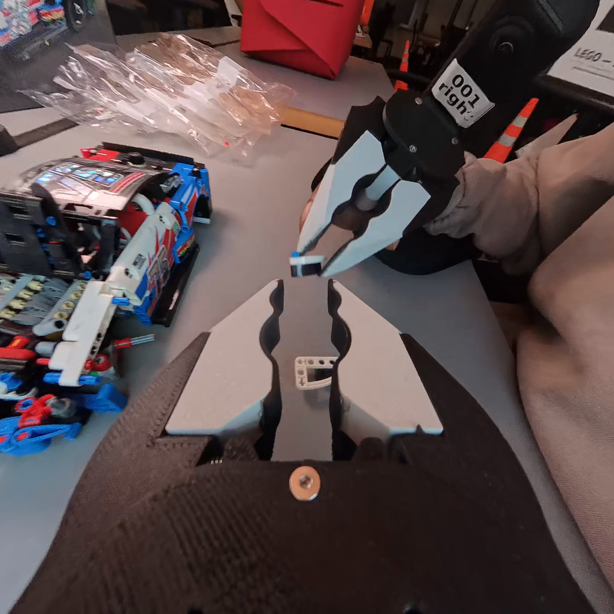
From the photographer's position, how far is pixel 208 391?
0.073 meters

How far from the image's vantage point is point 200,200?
278 mm

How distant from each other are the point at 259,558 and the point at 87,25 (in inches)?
27.06

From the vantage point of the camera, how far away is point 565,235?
287 mm

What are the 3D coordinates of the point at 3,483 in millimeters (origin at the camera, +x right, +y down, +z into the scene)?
(-152, 88, 129)

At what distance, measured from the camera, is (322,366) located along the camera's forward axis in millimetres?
187

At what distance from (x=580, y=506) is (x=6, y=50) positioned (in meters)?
0.748

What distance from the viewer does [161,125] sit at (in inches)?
15.16

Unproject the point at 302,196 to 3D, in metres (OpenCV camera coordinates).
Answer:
(-0.006, -0.156, 0.363)

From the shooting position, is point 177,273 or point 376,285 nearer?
point 177,273

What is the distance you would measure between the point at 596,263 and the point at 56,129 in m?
0.632

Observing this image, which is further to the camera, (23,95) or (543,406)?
(23,95)

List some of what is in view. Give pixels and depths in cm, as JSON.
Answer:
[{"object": "grey table", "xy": [259, 206], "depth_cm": 33.1}, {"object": "car", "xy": [99, 252], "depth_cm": 16.5}]

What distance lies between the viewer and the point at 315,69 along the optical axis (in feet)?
2.475

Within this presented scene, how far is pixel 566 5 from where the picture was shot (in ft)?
0.381

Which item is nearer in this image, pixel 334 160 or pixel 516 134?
pixel 334 160

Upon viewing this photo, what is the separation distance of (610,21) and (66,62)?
889mm

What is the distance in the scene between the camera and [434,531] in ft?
0.145
